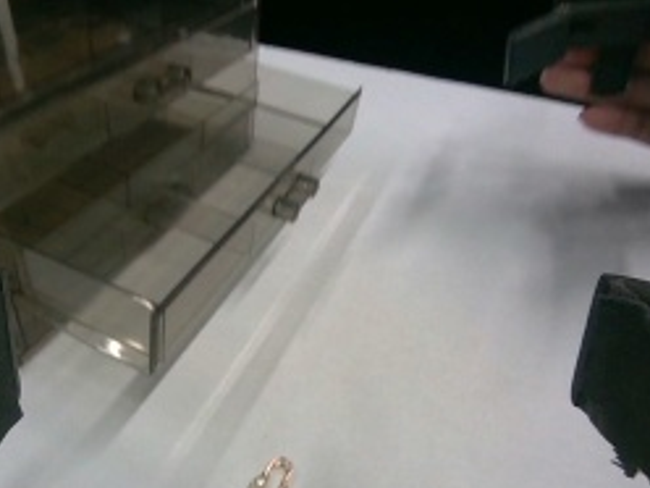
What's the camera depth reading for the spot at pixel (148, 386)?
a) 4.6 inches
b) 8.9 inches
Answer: b) 8.9 inches
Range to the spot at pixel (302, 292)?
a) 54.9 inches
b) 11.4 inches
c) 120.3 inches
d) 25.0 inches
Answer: b) 11.4 inches
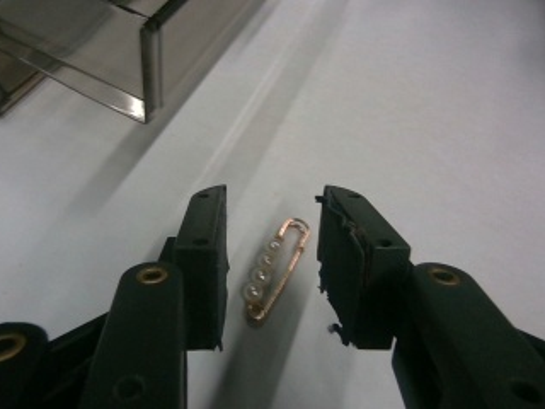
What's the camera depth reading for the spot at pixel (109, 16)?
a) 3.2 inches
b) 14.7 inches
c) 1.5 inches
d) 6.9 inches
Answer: a) 3.2 inches
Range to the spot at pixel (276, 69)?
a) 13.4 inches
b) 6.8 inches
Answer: b) 6.8 inches
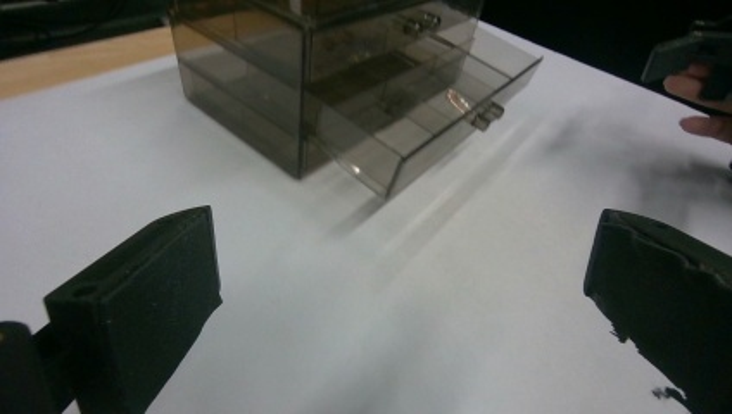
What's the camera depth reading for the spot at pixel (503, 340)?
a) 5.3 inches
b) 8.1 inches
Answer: b) 8.1 inches
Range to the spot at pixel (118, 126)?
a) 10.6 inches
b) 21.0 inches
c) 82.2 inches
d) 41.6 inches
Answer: a) 10.6 inches
